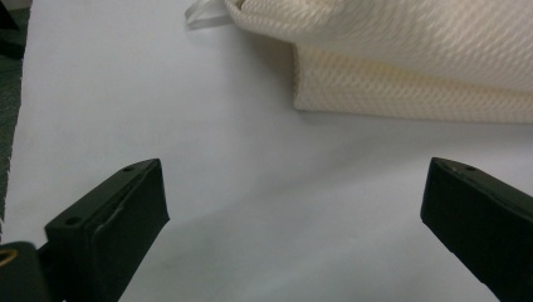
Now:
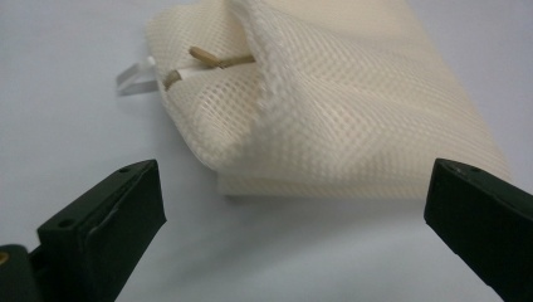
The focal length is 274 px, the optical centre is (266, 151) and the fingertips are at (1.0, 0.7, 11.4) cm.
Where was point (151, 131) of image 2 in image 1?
[222, 60]
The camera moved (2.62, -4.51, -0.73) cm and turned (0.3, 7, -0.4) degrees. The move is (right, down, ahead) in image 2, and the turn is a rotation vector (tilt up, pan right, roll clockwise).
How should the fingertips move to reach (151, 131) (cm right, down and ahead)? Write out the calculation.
Match in image 1: (222, 60)
Lens distortion: small
Corrected for the turn = (222, 60) rotated by (-0.3, -7, 0.4) degrees = (188, 59)
Shift in y = 59 − 131 = -72 px
Pixels from centre = 59 − 151 = -92 px
Depth = (focal length × move down − pixels from centre × move ahead) ÷ shift = (274 × (-4.51) − (-92) × (-0.73)) ÷ (-72) = (-1235.74 − 67.16) ÷ (-72) = -1302.9 ÷ (-72) = 18.1 cm
Right of the camera = (x − centre x) × depth ÷ focal length = (151 − 266) × 18.1 ÷ 274 = -7.6 cm
Down from the camera = (y − centre y) × depth ÷ focal length = (131 − 151) × 18.1 ÷ 274 = -1.3 cm
From the fingertips = (right, down, depth) − fingertips = (-7.6, -1.3, 18.1) − (1.0, 0.7, 11.4) = (-8.6, -2.0, 6.7) cm
Between the fingers? no
